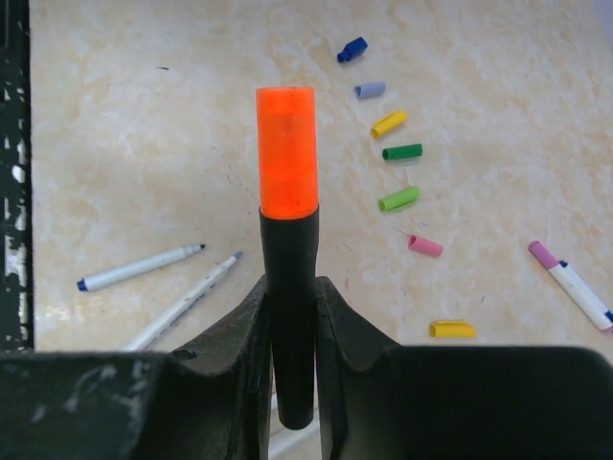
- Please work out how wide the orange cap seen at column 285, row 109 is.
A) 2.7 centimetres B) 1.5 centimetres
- B) 1.5 centimetres
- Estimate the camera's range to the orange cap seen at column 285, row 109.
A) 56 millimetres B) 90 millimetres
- B) 90 millimetres
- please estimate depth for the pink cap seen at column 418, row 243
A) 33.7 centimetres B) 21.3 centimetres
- A) 33.7 centimetres
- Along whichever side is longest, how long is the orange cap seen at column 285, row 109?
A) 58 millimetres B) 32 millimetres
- B) 32 millimetres
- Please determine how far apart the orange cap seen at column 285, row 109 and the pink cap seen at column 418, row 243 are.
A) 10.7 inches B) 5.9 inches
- A) 10.7 inches
